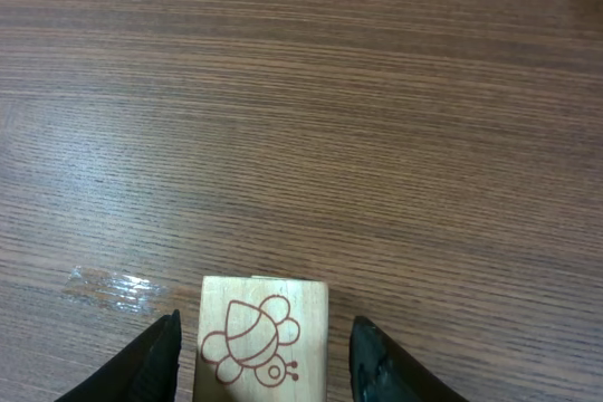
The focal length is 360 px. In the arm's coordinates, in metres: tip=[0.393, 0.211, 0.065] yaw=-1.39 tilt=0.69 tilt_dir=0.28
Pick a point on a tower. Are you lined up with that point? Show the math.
Tower: pixel (265, 307)
Where the gripper would land if lowered straight down: (263, 332)
Error right in the picture ≈ 0.001 m
Error up in the picture ≈ 0.007 m
Picture right, in the arm's axes = (cos(yaw), sin(yaw)) = (cos(-1.39), sin(-1.39)) = (0.180, -0.984)
Picture up, in the arm's axes = (-sin(yaw), cos(yaw)) = (0.984, 0.180)
Move = error right × picture right + error up × picture up = 0.001 × (0.180, -0.984) + 0.007 × (0.984, 0.180) = (0.007, 0.000) m
Goal = tip + move = (0.393, 0.211) + (0.007, 0.000) = (0.400, 0.211) m
Length of the move = √(0.007² + 0.000²) = 0.007 m
Lined up (within 0.02 m)? 0.007 < 0.02, so yes
